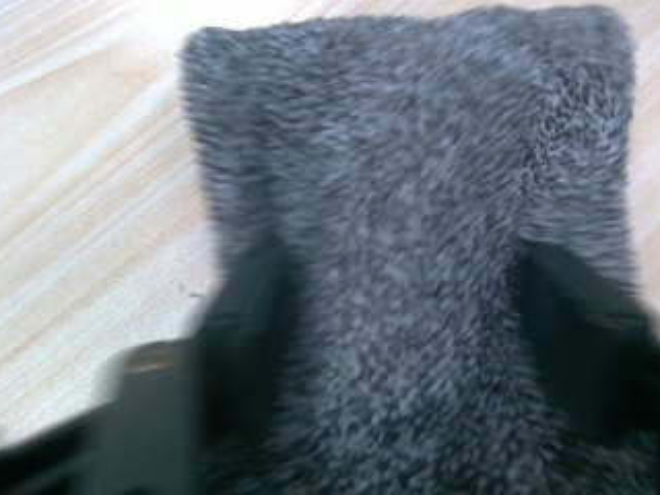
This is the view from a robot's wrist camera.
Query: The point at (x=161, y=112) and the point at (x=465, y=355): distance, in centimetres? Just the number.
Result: 11
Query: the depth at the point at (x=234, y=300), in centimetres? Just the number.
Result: 8
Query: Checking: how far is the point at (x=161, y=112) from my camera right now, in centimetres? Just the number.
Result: 14
